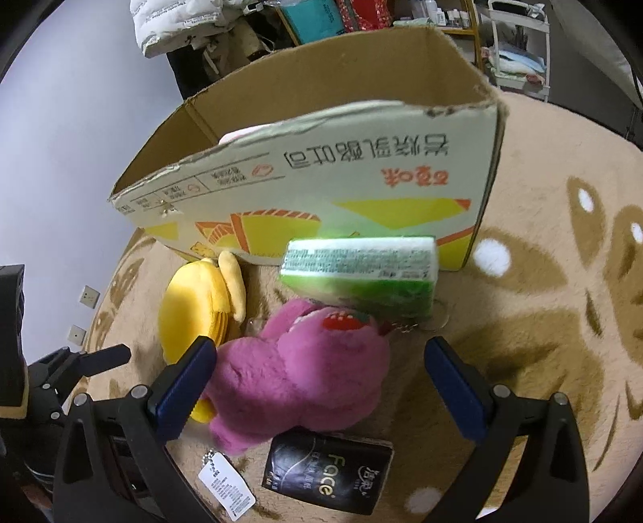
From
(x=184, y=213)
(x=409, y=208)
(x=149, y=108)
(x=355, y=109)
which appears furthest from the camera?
(x=149, y=108)

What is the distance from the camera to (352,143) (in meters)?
0.072

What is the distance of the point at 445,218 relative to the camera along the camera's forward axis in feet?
0.317

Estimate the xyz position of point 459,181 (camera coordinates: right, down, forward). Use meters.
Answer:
(0.051, -0.031, 0.076)

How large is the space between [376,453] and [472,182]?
12.9cm

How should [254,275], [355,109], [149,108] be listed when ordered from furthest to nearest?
[149,108] → [254,275] → [355,109]

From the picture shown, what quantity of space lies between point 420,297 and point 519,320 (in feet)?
0.258

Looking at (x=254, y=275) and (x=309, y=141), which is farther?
(x=254, y=275)

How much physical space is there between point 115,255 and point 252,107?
3.641ft

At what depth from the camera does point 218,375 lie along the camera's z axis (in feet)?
0.326

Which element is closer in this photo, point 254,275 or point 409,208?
point 409,208

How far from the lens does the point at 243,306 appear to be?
16.5cm

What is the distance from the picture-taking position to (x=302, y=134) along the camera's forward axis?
71 millimetres

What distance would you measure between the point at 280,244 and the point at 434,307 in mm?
101

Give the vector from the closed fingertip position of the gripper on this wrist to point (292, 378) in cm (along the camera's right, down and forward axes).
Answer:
(-1.3, 1.2, -3.0)

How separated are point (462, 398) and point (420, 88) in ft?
0.689

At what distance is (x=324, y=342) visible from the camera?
97mm

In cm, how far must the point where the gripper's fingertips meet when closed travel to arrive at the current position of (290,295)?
5.6

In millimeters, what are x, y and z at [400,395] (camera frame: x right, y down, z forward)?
(45, 72, 121)

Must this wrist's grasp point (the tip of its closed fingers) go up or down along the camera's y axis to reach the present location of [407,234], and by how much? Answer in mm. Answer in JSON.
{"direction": "up", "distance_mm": 52}

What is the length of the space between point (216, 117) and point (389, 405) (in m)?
0.295

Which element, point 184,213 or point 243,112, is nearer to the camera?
point 184,213

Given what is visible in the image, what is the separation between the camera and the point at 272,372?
10.0 cm

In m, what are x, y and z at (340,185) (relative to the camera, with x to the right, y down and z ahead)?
(0.008, -0.031, 0.092)

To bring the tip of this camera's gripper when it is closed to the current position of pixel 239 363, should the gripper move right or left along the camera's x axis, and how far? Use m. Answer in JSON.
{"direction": "left", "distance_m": 0.037}

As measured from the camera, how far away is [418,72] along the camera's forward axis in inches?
5.40

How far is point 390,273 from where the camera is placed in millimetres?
101
